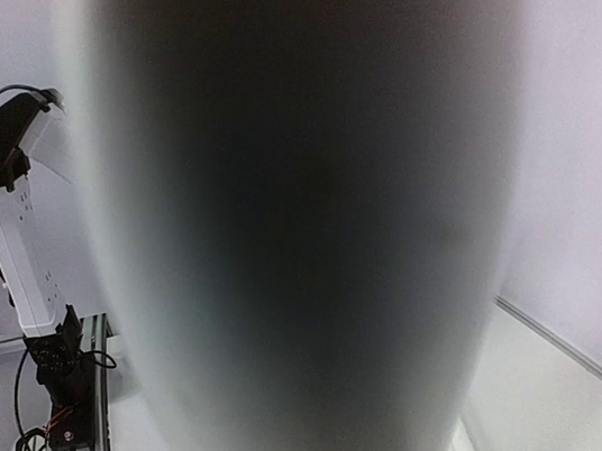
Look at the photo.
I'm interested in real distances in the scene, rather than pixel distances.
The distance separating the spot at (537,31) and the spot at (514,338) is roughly 21.0 inches.
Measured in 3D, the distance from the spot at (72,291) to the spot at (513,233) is 33.4 inches.
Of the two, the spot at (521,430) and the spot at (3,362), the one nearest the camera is the spot at (521,430).
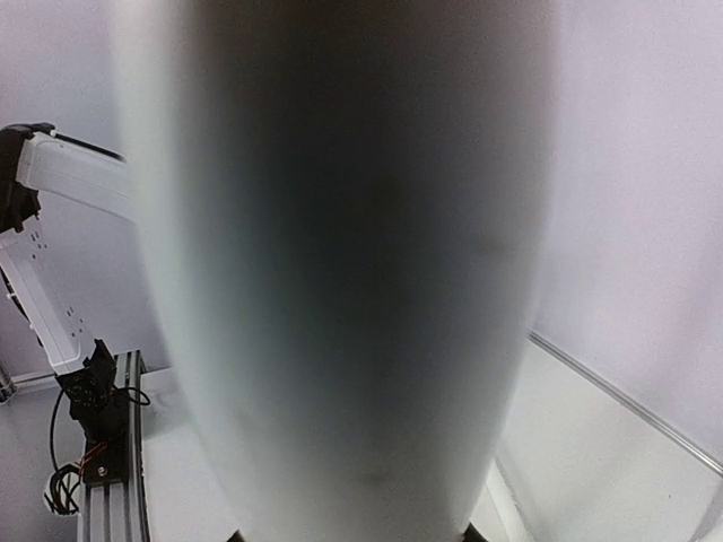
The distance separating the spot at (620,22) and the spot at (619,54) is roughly 2.1 inches.
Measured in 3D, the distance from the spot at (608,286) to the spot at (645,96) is 12.5 inches.
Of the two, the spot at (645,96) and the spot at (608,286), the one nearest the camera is the spot at (645,96).
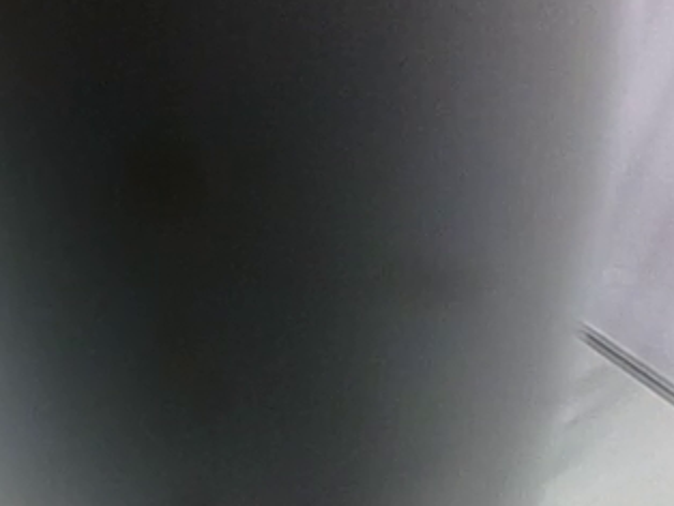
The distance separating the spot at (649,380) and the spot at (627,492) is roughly 7.4 inches.
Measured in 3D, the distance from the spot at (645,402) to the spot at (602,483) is 5.4 inches.
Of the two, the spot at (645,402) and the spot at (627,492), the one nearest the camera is the spot at (627,492).
